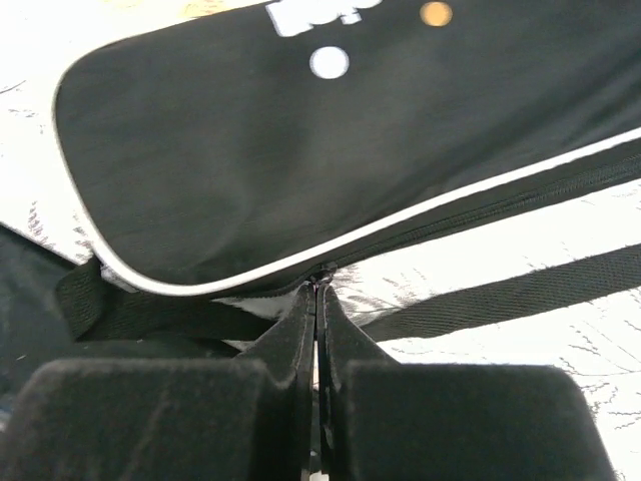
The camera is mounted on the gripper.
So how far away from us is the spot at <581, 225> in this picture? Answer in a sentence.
The spot at <581, 225> lies at roughly 171 mm from the camera.

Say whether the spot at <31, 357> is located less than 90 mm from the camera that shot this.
No.

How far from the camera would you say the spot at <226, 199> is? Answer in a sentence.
From the viewpoint of this photo, the spot at <226, 199> is 144 mm away.

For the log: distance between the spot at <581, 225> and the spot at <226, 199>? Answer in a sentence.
The vector from the spot at <581, 225> to the spot at <226, 199> has a length of 151 mm.

